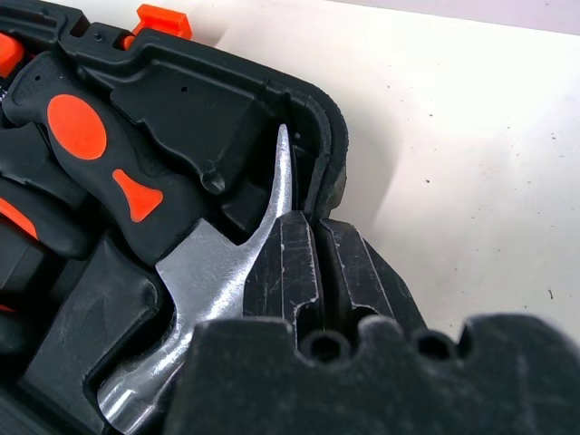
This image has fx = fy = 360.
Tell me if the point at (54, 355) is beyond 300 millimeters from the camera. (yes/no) No.
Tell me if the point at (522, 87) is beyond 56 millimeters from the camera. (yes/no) Yes.
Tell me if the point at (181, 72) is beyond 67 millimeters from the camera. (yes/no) Yes.
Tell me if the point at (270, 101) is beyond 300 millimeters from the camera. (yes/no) No.
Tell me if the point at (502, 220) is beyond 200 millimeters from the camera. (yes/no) No.
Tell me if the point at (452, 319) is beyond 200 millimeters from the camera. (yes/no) No.
